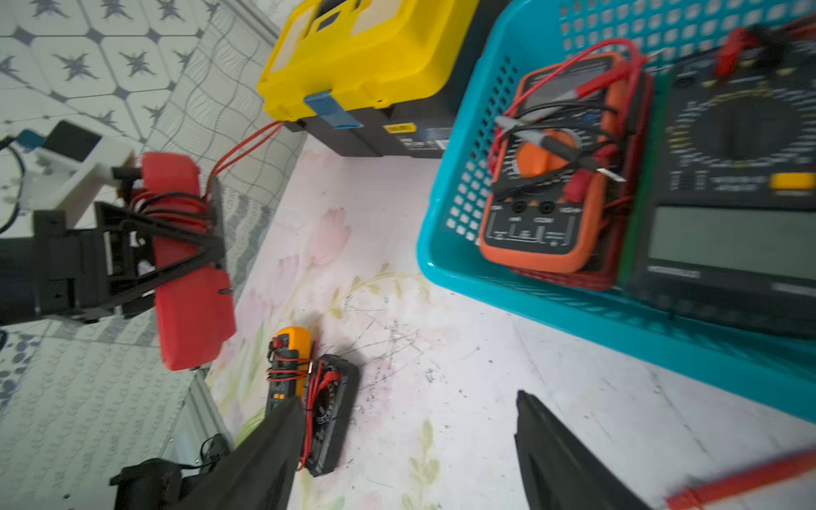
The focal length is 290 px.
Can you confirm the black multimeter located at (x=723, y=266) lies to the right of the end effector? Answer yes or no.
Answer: Yes.
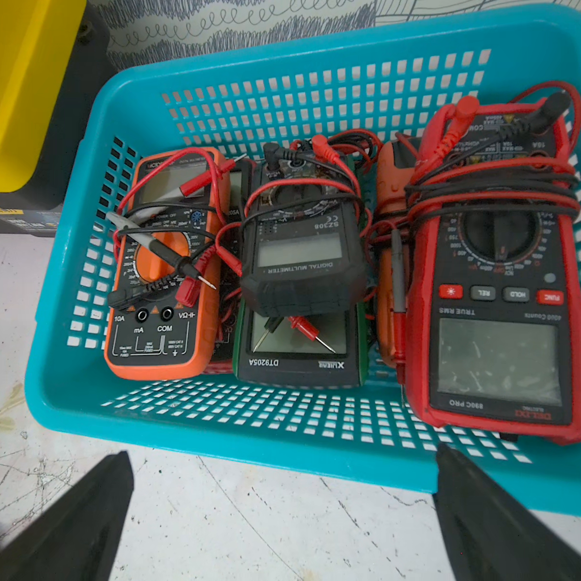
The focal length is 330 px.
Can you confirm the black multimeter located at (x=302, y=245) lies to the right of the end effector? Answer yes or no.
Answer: Yes.
